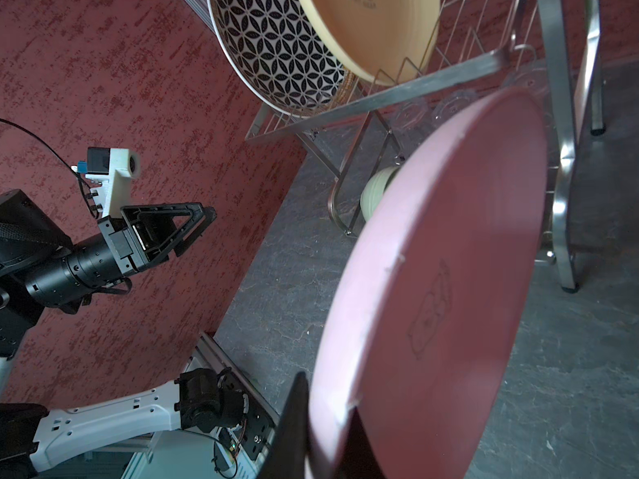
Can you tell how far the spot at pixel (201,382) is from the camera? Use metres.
Approximately 0.508 metres.
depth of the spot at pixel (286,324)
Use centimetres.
Its depth is about 62.8 centimetres.
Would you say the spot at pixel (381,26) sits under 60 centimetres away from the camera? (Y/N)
Y.
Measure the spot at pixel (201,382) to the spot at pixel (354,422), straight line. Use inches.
That's roughly 20.9 inches.
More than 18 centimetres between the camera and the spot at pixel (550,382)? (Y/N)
Y.
